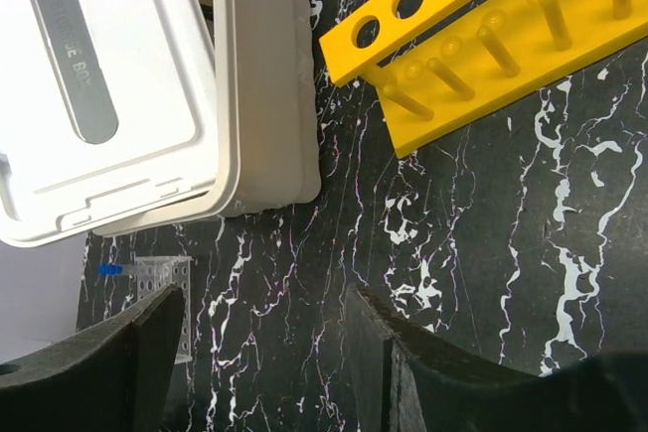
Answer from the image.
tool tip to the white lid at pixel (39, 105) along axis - 21.8 cm
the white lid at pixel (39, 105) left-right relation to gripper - left
